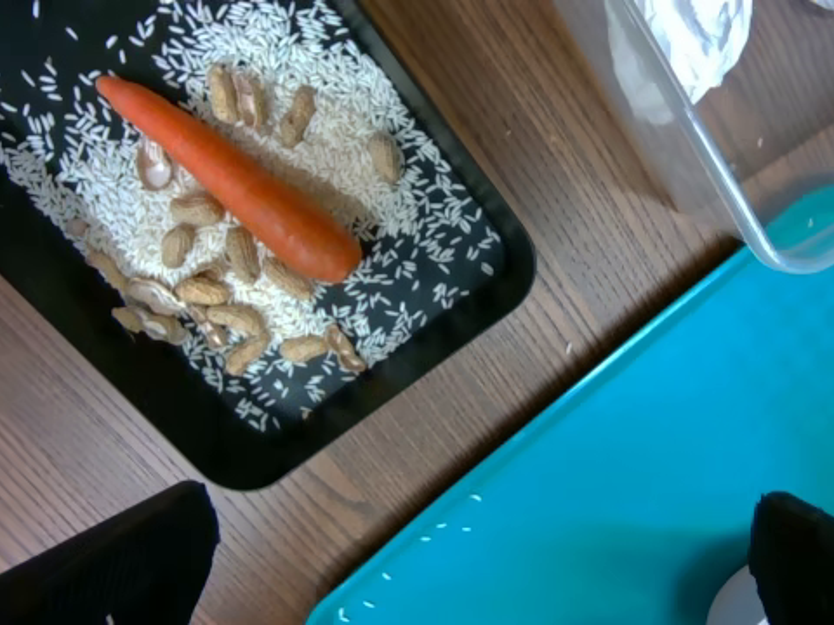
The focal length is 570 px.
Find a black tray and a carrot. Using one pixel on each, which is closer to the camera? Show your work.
Black tray: at (242, 457), depth ≈ 28.4 cm
Carrot: at (277, 210), depth ≈ 24.6 cm
Compare the depths: 24.6 < 28.4
Answer: carrot
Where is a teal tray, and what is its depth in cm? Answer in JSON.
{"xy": [833, 388], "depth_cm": 31.0}
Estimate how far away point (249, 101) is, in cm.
25.1
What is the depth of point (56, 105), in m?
0.252
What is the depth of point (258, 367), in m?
0.288
